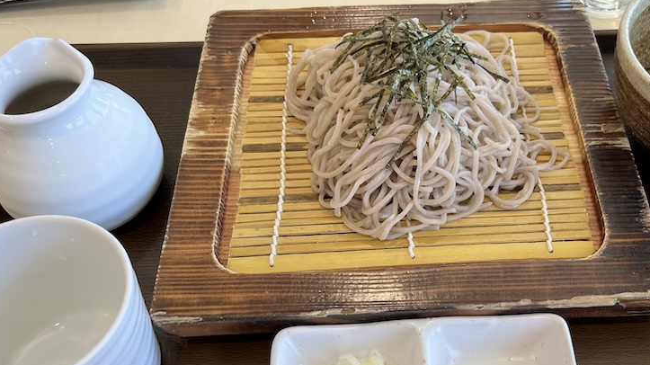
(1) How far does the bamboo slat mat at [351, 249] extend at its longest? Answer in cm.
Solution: 16.9 cm.
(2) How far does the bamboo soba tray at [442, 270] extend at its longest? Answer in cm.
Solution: 21.7 cm.
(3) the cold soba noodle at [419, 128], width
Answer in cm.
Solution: 13.6 cm.
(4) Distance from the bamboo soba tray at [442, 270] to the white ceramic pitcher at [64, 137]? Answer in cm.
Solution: 17.3 cm.
